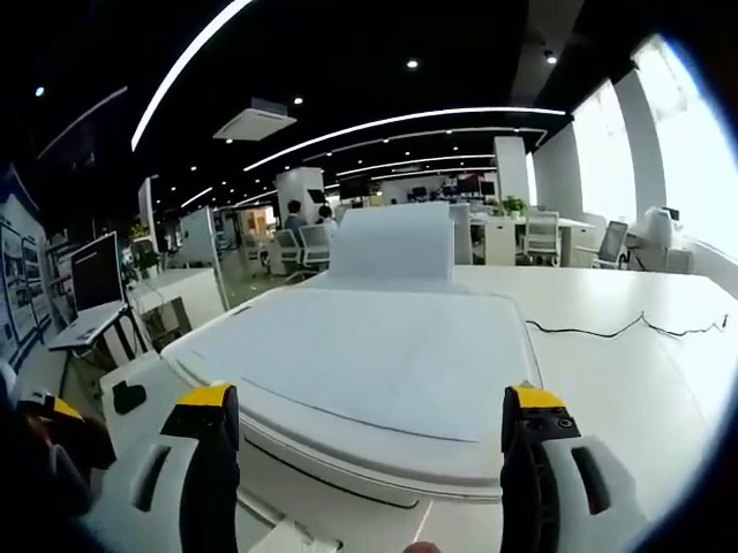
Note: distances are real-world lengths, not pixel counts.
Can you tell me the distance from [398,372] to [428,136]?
5.509 metres

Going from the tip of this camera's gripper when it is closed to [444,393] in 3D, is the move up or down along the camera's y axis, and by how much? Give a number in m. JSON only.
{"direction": "down", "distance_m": 0.023}

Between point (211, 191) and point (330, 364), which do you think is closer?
point (330, 364)

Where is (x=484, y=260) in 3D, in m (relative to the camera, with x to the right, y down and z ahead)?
(1.525, -0.247, 2.966)

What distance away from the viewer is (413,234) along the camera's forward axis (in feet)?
1.301

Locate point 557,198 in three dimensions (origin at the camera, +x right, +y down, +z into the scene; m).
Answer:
(4.006, -1.727, 3.829)

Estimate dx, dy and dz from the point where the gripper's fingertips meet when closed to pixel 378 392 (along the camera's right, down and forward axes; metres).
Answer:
(-0.005, 0.024, 0.030)

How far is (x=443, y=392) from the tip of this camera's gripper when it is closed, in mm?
50

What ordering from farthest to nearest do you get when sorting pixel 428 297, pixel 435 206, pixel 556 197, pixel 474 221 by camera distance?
1. pixel 556 197
2. pixel 474 221
3. pixel 435 206
4. pixel 428 297

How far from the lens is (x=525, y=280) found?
70.4cm

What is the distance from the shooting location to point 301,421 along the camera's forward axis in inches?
5.31

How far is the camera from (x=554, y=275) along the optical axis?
2.301 feet

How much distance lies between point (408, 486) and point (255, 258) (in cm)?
492.9

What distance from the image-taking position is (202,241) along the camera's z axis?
7.281ft

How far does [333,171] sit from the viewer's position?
5131 millimetres

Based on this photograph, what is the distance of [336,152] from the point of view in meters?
4.973

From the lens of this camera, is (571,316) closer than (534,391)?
No

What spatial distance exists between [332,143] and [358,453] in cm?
541.8

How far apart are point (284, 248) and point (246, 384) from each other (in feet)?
12.457

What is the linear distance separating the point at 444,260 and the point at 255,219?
5.155 meters

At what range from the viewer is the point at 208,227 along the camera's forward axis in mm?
2122

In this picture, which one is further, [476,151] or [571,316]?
[476,151]

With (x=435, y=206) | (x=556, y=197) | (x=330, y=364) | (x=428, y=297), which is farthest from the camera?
(x=556, y=197)

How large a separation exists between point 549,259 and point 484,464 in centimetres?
338.6

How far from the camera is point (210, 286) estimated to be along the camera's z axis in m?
1.846

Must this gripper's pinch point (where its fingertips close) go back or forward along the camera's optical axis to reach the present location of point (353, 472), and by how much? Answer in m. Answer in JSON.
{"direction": "back", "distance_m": 0.027}

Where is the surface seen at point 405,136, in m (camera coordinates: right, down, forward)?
(0.758, -3.057, 4.510)
